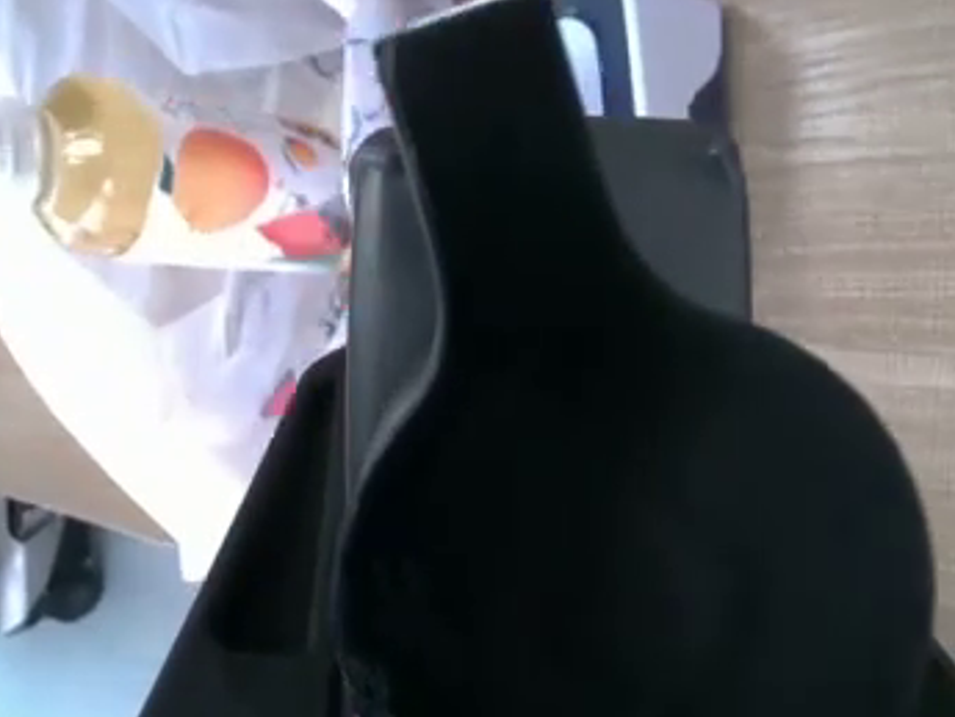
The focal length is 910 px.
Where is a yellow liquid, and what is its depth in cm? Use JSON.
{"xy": [101, 123], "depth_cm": 32.6}
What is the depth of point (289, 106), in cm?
45.7
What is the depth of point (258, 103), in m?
0.47
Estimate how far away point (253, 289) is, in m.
0.48
